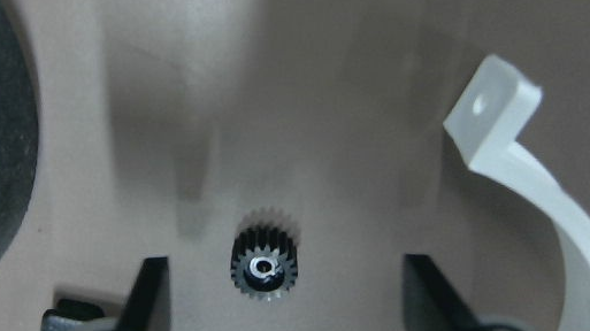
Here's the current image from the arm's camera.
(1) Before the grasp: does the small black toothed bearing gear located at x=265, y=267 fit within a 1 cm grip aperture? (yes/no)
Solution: no
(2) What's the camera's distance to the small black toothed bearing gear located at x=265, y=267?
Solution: 17.4 cm
